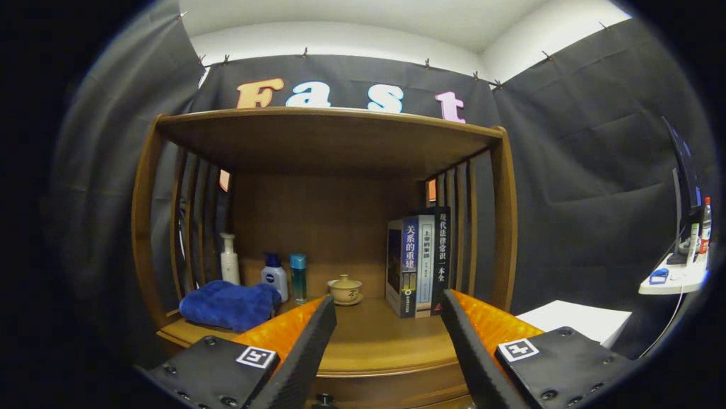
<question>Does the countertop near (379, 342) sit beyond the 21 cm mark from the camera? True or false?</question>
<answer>true</answer>
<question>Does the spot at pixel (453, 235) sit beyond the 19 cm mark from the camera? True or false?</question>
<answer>true</answer>
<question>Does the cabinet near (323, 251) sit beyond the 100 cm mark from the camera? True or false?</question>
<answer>false</answer>
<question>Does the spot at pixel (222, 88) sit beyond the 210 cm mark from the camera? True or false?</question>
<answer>false</answer>
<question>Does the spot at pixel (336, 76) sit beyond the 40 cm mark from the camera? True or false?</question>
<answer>true</answer>
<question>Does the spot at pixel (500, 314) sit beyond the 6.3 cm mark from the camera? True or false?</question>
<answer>true</answer>
